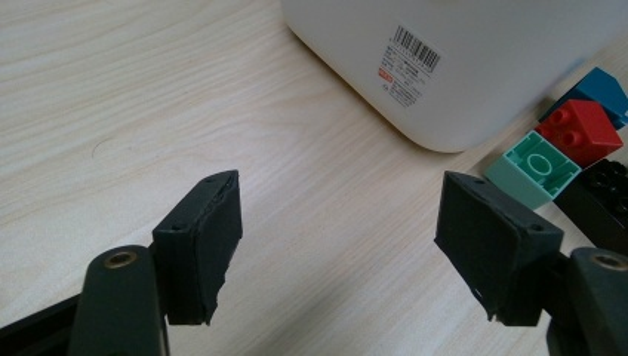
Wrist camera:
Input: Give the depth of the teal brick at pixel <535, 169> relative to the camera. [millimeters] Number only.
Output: 166
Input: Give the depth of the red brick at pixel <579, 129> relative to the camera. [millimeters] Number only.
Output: 174
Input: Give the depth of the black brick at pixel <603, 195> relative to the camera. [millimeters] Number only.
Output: 165
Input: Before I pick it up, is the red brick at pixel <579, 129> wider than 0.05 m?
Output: nope
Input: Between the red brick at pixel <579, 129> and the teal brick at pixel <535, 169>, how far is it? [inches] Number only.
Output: 1.5
